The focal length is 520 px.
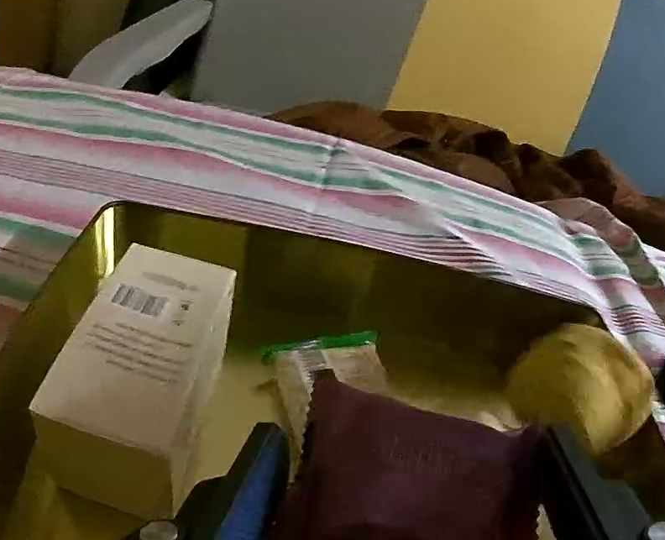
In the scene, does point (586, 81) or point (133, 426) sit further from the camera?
point (586, 81)

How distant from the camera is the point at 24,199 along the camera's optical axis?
0.956 feet

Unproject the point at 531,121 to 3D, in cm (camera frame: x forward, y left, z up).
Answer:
(93.2, -38.4, 29.8)

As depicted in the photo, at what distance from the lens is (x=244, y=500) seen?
87mm

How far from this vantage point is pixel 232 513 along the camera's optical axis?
0.08 metres

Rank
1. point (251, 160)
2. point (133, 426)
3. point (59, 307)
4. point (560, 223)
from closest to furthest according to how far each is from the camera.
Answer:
1. point (133, 426)
2. point (59, 307)
3. point (251, 160)
4. point (560, 223)

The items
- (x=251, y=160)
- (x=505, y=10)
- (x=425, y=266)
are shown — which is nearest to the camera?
(x=425, y=266)

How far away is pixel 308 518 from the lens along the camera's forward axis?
0.328ft

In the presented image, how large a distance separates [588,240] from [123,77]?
0.56m

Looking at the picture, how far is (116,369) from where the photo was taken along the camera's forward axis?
161 mm

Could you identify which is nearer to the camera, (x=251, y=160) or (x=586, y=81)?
(x=251, y=160)

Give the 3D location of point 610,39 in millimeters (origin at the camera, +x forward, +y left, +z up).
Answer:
(862, -544, 480)

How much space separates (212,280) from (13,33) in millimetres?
1106

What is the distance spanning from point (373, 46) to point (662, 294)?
68.6 cm

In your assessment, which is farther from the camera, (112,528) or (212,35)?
(212,35)

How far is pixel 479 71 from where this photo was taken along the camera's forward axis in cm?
89.4

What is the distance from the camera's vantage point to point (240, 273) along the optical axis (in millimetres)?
255

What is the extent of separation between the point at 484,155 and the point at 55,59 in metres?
1.16

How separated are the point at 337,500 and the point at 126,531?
11.2cm

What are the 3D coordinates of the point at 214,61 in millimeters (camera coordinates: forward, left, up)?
(896, 230, 387)

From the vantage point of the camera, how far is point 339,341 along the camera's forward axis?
24.6 cm

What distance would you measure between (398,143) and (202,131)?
30.4 cm

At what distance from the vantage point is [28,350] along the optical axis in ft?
0.55
